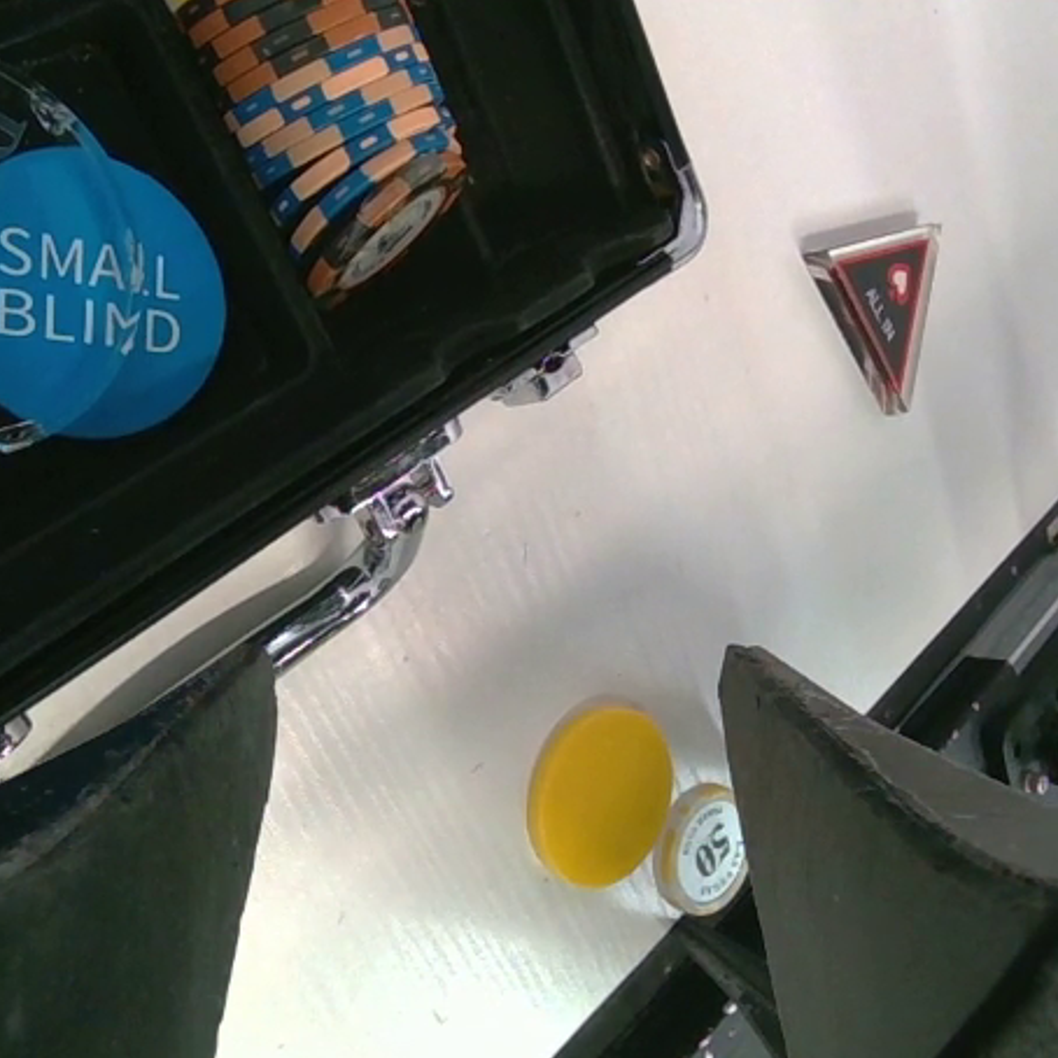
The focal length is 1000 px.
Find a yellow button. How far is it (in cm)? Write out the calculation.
Position in the image: (602, 781)
Endpoints: (586, 887), (612, 707)
Span in the image = sqrt((612 - 586)^2 + (887 - 707)^2) = 182 px
True span ≈ 5.0 cm
Depth = focal length * true span / span in the image = 1000 * 5.0 / 182 = 27.5 cm
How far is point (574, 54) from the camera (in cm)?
22.1
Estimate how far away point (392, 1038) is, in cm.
24.4
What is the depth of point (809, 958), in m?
0.11
